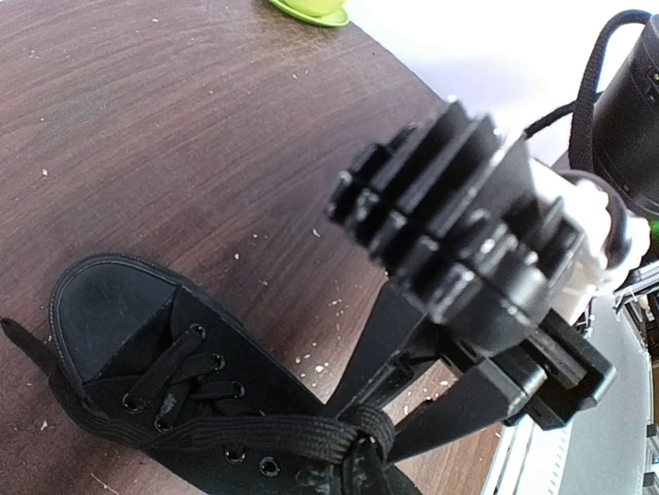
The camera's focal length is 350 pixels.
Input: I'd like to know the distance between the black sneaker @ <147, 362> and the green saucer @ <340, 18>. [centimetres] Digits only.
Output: 51.6
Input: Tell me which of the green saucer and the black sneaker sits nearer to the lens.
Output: black sneaker
